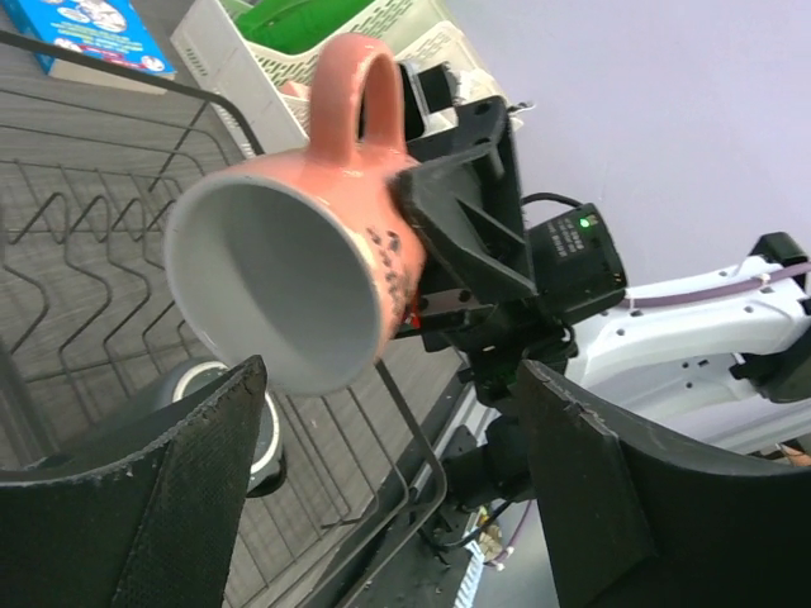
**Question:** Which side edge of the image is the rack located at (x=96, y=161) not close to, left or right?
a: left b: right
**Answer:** b

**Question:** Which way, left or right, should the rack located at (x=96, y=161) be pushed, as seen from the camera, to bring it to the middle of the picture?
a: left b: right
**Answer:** b

